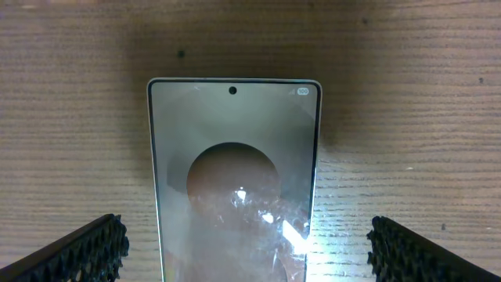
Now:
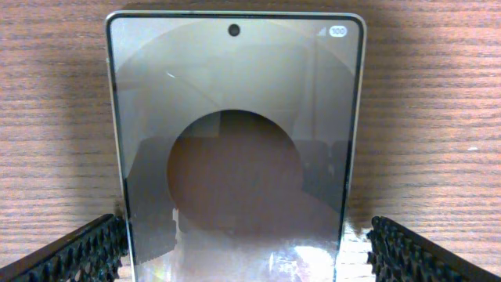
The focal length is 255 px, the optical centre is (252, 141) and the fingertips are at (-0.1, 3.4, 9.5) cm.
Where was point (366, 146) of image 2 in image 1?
[329, 166]
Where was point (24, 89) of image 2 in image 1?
[90, 125]
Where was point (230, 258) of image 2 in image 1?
[230, 247]
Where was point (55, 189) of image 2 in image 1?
[107, 194]
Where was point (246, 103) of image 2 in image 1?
[240, 137]
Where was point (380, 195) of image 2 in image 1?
[342, 202]
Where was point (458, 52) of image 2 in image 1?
[394, 101]
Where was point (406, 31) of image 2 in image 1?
[355, 86]
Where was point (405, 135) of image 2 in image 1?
[358, 158]
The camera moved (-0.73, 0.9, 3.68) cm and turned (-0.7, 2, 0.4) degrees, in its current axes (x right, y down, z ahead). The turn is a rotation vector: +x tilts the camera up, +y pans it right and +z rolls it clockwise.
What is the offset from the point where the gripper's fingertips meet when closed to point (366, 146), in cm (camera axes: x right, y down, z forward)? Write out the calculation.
In image 1: (329, 166)
Lens distortion: small
Corrected for the turn = (329, 166) rotated by (0.7, -2, -0.4) degrees = (319, 162)
Parallax in x = 319 - 366 = -47 px
Pixels from centre = 319 - 252 = 67 px
Depth = (focal length * move right - pixels from centre * move ahead) / parallax = (255 * (-0.73) - 67 * 3.68) / (-47) = (-186.15 - 246.56) / (-47) = -432.71 / (-47) = 9.2 cm
Right of the camera = (x - centre x) * depth / focal length = (366 - 252) * 9.2 / 255 = 4.1 cm
Down from the camera = (y - centre y) * depth / focal length = (146 - 141) * 9.2 / 255 = 0.2 cm
Offset = (right, down, depth) - fingertips = (4.1, 0.2, 9.2) - (-0.1, 3.4, 9.5) = (4.2, -3.2, -0.3) cm
Would closing now pinch that exact spot? no
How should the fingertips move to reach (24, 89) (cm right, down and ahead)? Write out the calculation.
In image 1: (90, 125)
Lens distortion: small
Corrected for the turn = (90, 125) rotated by (0.7, -2, -0.4) degrees = (77, 123)
Parallax in x = 77 - 24 = 53 px
Pixels from centre = 77 - 252 = -175 px
Depth = (focal length * move right - pixels from centre * move ahead) / parallax = (255 * (-0.73) - (-175) * 3.68) / 53 = (-186.15 - (-644)) / 53 = 457.85 / 53 = 8.6 cm
Right of the camera = (x - centre x) * depth / focal length = (24 - 252) * 8.6 / 255 = -7.7 cm
Down from the camera = (y - centre y) * depth / focal length = (89 - 141) * 8.6 / 255 = -1.8 cm
Offset = (right, down, depth) - fingertips = (-7.7, -1.8, 8.6) - (-0.1, 3.4, 9.5) = (-7.6, -5.2, -0.9) cm
Would closing now pinch that exact spot? no
